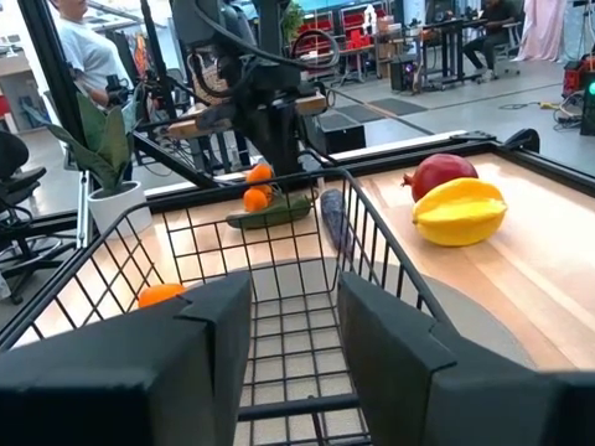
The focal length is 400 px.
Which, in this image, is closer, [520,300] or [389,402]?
[389,402]

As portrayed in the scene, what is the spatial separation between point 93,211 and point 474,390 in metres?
0.728

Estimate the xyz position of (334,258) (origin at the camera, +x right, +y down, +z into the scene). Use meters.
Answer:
(0.042, 0.042, 0.488)

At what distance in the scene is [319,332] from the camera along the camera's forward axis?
375 mm

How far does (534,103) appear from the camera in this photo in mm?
3261

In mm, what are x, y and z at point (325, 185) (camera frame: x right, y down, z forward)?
(49, -69, 745)

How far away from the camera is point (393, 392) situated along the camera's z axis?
0.227 feet

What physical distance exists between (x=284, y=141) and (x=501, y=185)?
0.321 m

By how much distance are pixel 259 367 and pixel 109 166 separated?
1.562ft

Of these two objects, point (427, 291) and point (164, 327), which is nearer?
point (164, 327)

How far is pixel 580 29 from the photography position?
10.597 feet

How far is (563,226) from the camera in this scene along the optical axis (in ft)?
1.573

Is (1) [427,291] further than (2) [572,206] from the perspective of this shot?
No

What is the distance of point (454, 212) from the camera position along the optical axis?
0.454 m

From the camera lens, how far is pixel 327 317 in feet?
1.293

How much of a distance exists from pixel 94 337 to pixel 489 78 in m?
4.873

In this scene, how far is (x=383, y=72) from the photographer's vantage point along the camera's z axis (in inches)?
164.19
